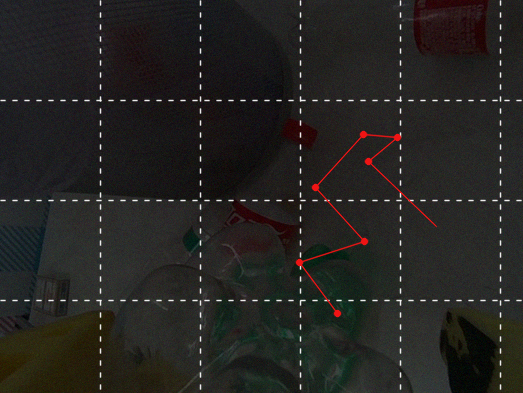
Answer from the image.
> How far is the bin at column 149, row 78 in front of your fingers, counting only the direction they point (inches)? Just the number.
7.8
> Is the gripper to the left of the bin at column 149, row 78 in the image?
No
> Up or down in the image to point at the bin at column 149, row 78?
up
